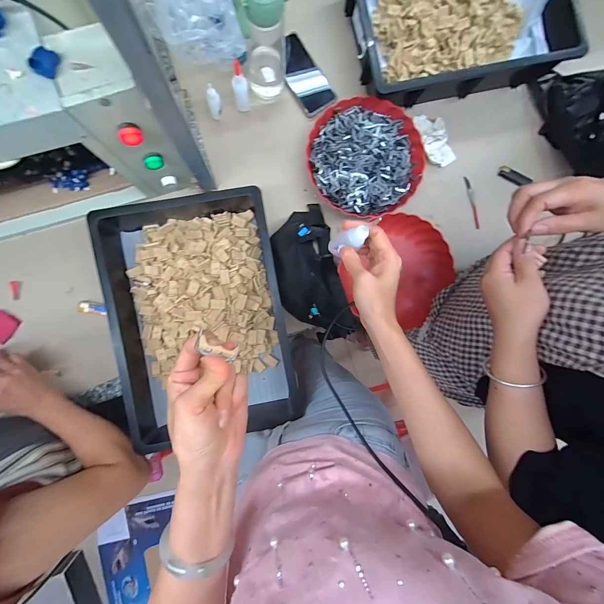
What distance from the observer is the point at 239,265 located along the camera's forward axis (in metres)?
0.577

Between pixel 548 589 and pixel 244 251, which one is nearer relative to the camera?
pixel 548 589

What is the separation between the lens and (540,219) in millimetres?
330

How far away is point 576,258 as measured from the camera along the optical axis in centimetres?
38.0

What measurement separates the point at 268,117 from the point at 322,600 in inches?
29.97

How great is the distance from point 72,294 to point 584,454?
2.787 feet

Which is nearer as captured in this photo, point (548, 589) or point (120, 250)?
point (548, 589)

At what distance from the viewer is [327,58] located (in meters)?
0.655

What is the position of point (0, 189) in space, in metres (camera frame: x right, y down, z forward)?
(-0.607, -0.226, 0.572)

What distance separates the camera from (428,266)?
64.1 cm

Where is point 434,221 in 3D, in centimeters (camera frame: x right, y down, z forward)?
(31.0, -18.7, 67.7)

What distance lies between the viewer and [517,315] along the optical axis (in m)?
0.332

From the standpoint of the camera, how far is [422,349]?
0.582m

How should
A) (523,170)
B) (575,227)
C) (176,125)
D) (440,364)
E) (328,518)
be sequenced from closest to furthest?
(328,518) < (575,227) < (176,125) < (440,364) < (523,170)

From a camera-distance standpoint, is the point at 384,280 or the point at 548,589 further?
the point at 384,280

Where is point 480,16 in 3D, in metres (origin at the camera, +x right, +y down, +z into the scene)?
(0.374, -0.598, 0.611)

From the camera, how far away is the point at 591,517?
0.914 feet

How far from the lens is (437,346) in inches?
21.07

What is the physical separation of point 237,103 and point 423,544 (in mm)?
753

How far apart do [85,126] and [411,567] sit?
56.2cm

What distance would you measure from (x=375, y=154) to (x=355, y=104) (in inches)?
4.85

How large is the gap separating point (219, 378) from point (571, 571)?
0.274m

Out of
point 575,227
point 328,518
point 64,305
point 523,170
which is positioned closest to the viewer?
point 328,518
